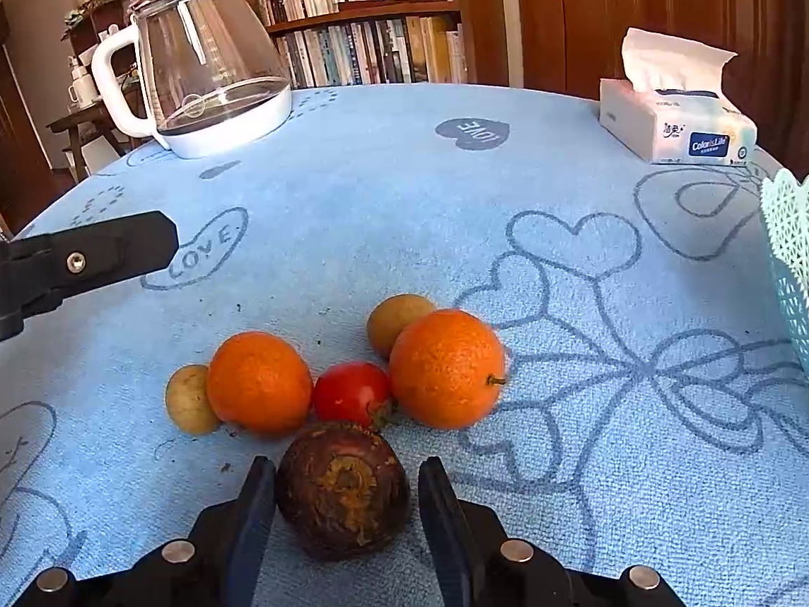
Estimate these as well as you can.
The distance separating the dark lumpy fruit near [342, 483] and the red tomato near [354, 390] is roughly 4 centimeters.
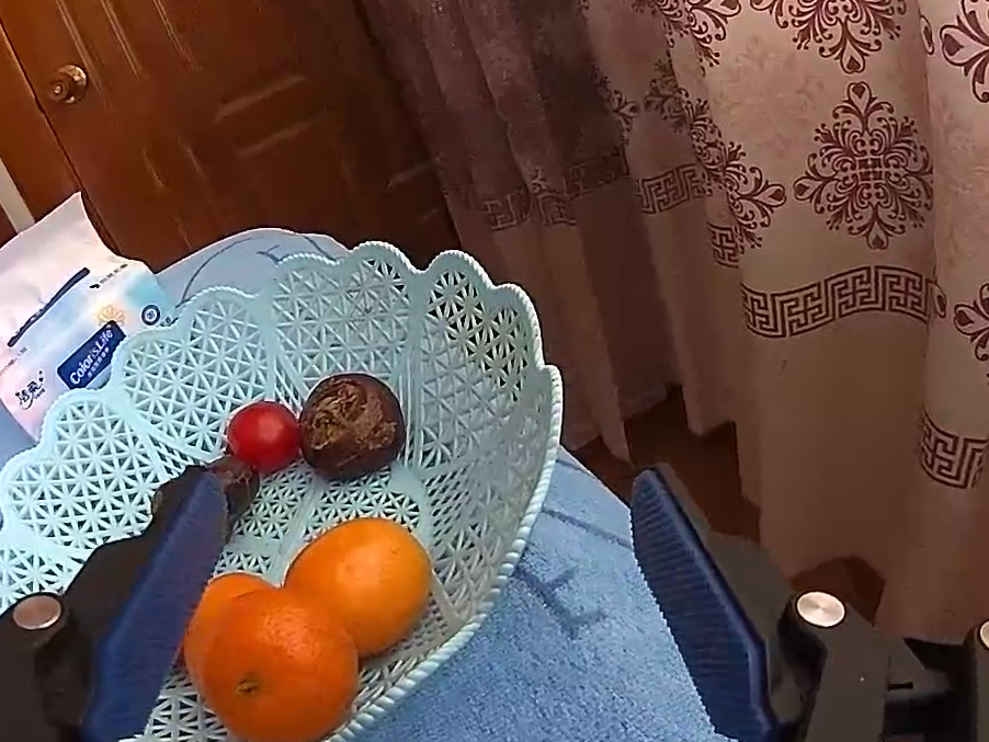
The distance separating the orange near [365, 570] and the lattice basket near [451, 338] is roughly 9 centimeters.
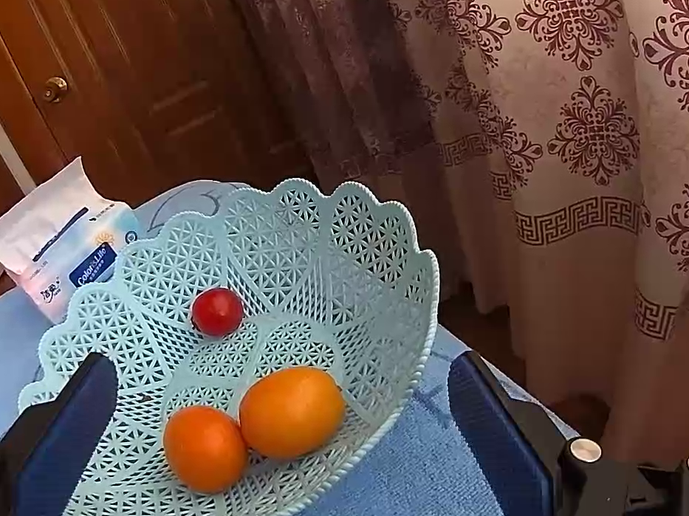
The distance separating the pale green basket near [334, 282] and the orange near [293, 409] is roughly 9 centimeters.
